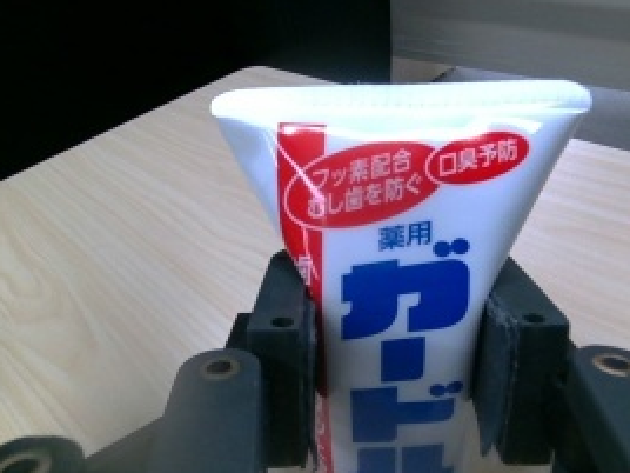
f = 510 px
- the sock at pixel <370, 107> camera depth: not in frame
